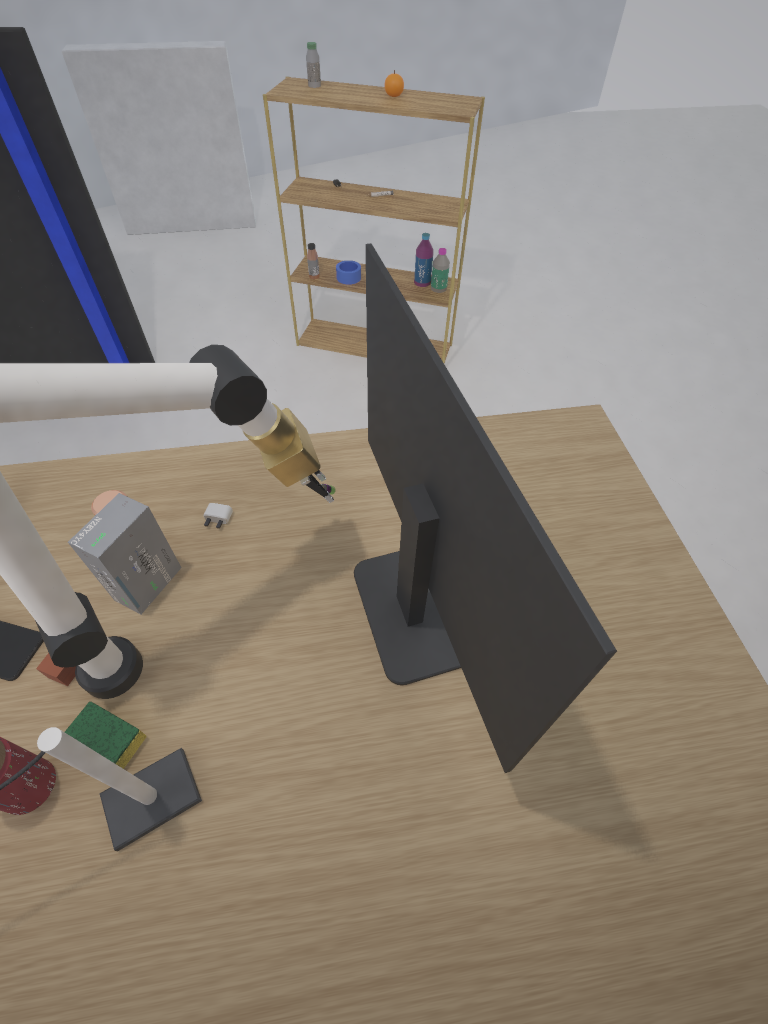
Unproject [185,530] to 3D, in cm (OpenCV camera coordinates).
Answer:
(-34.9, 3.2, 94.9)

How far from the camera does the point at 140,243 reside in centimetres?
303.3

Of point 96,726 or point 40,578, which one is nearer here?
point 40,578

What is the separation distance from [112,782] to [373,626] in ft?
1.28

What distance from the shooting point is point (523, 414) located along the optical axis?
1.14 meters

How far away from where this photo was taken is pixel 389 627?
83.1 cm

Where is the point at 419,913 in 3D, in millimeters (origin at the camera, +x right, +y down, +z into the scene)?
(41, 464, 625)

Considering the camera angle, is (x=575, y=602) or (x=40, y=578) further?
(x=40, y=578)

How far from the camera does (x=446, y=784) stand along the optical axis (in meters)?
0.71

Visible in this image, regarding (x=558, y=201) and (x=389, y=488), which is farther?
(x=558, y=201)

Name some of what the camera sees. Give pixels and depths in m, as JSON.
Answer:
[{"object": "monitor", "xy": [464, 547], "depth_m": 0.566}, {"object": "sponge", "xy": [106, 734], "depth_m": 0.707}]

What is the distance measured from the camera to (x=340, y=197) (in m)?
1.99

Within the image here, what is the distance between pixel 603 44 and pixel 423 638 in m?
5.33

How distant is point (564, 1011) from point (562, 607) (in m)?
0.51

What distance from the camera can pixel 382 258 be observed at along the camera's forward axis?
296.8 cm

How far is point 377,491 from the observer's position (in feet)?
3.31

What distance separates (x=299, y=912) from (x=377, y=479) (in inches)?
26.24

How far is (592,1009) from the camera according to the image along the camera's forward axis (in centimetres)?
57.7
